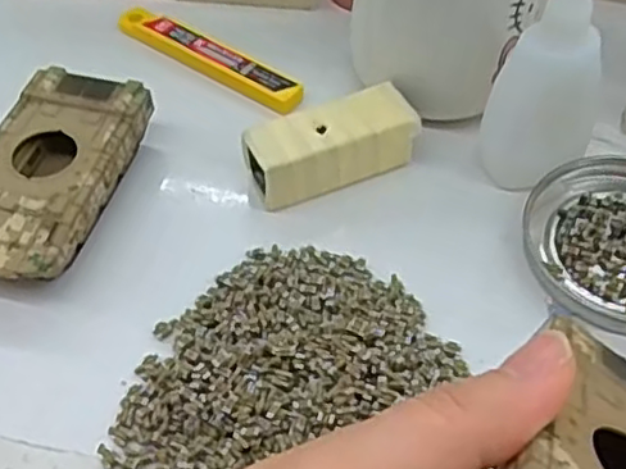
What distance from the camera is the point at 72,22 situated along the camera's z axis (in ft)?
1.34

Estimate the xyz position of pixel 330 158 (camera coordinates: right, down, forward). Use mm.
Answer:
(7, -30, 308)

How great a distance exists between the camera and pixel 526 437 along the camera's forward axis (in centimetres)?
14.9

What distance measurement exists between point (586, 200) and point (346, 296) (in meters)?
0.11

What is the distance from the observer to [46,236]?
282 mm

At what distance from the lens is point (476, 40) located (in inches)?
12.34

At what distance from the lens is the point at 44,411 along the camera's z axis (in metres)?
0.27

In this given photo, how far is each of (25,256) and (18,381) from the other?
4.3cm

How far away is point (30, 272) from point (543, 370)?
0.626 feet

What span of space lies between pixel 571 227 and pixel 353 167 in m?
0.09

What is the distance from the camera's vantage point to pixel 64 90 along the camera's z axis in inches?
12.90

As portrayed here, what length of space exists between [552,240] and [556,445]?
16.1 cm

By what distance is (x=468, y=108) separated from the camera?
32.9cm

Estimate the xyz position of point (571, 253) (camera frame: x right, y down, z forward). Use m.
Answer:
(0.097, 0.007, 0.298)

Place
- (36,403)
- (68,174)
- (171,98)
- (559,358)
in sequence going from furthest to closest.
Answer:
(171,98) > (68,174) > (36,403) > (559,358)

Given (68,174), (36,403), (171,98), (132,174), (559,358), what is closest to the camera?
(559,358)

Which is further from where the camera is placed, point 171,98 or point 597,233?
point 171,98

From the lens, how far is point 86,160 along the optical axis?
0.991 ft

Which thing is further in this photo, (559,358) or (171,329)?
(171,329)

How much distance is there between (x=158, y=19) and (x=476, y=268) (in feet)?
0.64

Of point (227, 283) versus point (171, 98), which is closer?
point (227, 283)

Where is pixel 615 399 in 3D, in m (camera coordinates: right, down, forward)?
(0.068, 0.037, 0.180)

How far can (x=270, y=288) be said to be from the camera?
0.937ft
